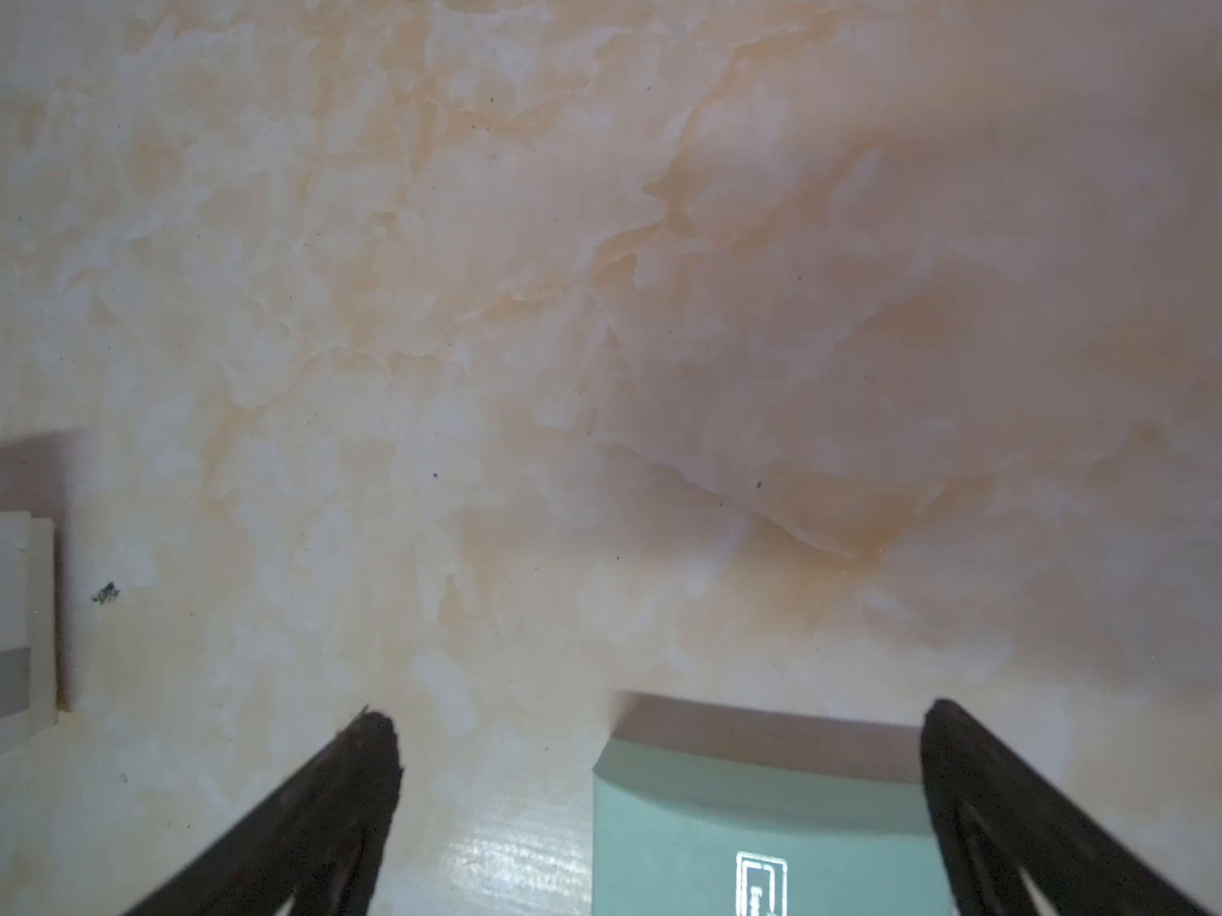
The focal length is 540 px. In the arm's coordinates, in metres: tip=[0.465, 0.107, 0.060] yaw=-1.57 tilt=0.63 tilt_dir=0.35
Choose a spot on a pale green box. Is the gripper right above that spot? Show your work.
Pale green box: at (734, 846)
Spot straight below the gripper: (706, 665)
Gap right in the image ≈ 0.009 m
Gap up in the image ≈ -0.031 m
Image right, in the arm's axes = (cos(yaw), sin(yaw)) = (cos(-1.57), sin(-1.57)) = (0.001, -1.000)
Image up, in the arm's axes = (-sin(yaw), cos(yaw)) = (1.000, 0.001)
Move = gap right × image right + gap up × image up = 0.009 × (0.001, -1.000) + (-0.031) × (1.000, 0.001) = (-0.031, -0.009) m
New position = tip + move = (0.465, 0.107) + (-0.031, -0.009) = (0.434, 0.098) m
Distance to move = √((-0.031)² + (-0.009)²) = 0.032 m
Lined up (within 0.02 m)? 0.032 ≥ 0.02, so no
